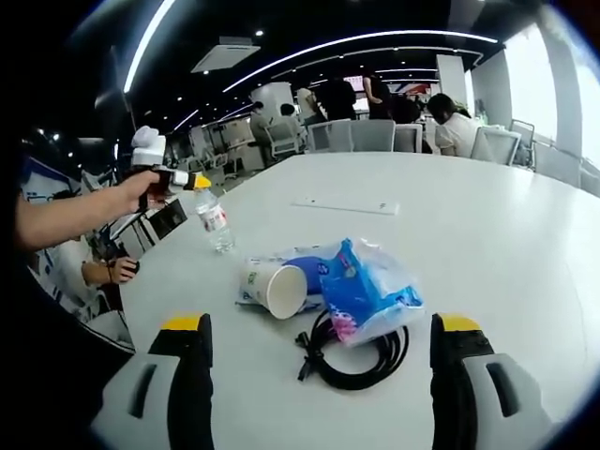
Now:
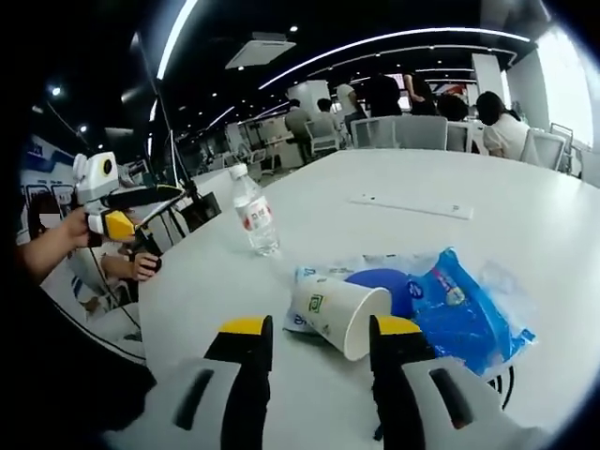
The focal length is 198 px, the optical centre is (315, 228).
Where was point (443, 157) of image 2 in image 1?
[388, 158]
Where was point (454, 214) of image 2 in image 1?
[381, 211]
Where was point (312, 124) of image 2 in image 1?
[273, 128]
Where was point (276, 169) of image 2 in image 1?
[238, 172]
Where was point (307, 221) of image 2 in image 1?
[257, 223]
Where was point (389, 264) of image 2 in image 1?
[312, 253]
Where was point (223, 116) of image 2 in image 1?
[187, 120]
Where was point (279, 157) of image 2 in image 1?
[241, 160]
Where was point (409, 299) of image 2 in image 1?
[317, 275]
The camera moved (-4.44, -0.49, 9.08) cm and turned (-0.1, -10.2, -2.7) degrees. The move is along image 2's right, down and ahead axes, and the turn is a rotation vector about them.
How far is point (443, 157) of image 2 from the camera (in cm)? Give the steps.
Match in image 1: (388, 158)
Lens distortion: too large to triangulate
Depth ≈ 67.2 cm
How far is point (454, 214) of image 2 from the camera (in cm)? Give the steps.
Match in image 1: (381, 211)
Lens distortion: too large to triangulate
Depth ≈ 33.5 cm
